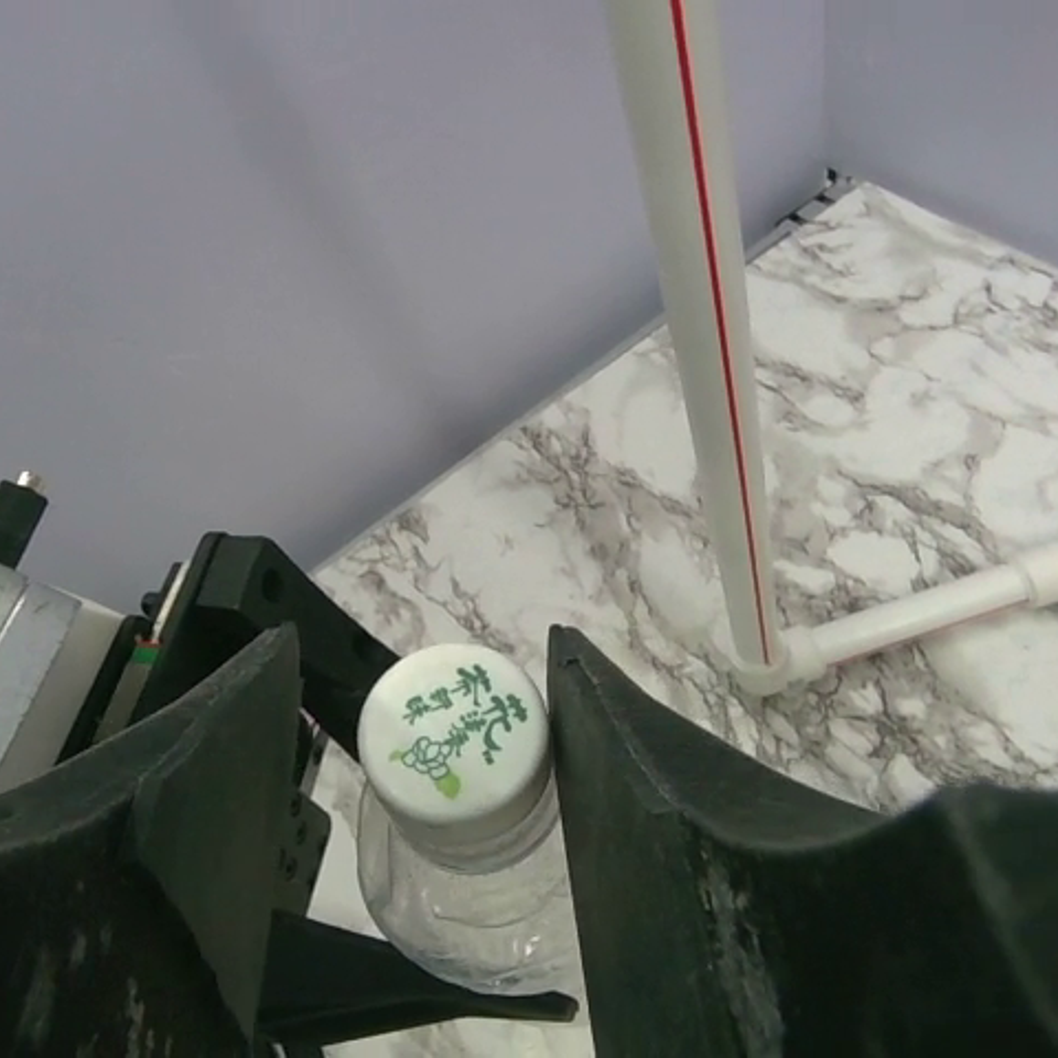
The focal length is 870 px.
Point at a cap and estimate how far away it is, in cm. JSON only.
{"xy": [455, 726], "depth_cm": 13.3}
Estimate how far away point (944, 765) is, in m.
0.475
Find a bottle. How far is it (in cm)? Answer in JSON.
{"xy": [463, 880], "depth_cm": 16.2}
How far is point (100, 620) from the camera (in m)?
0.188
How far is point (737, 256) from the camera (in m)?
0.241
